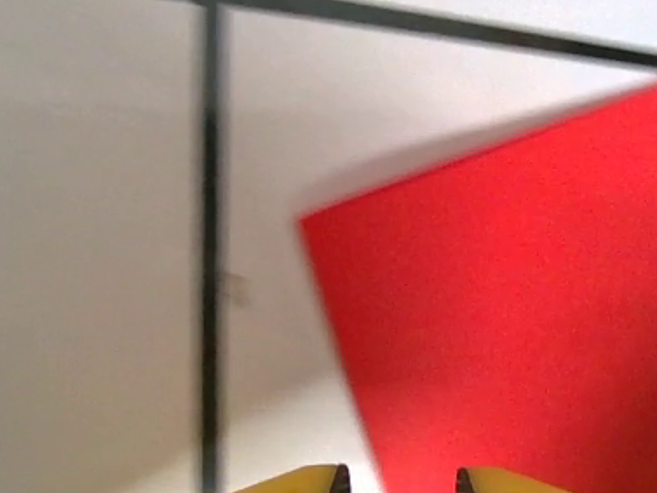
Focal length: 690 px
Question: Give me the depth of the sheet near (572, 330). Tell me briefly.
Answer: 13.1 centimeters.

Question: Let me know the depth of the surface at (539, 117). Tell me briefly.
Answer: It's about 12.5 centimeters away.

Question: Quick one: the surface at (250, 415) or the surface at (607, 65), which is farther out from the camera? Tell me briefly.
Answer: My answer is the surface at (607, 65).

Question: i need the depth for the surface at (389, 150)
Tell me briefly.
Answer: Somewhere near 11.5 centimeters.

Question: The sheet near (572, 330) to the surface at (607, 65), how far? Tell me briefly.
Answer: Best guess: 5.3 centimeters.

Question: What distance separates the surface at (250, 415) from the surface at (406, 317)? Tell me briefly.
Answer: It comes to 3.0 centimeters.

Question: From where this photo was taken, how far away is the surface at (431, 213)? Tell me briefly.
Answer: Estimated at 11.8 centimeters.

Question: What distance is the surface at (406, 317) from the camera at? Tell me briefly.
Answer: Roughly 11.8 centimeters from the viewpoint.

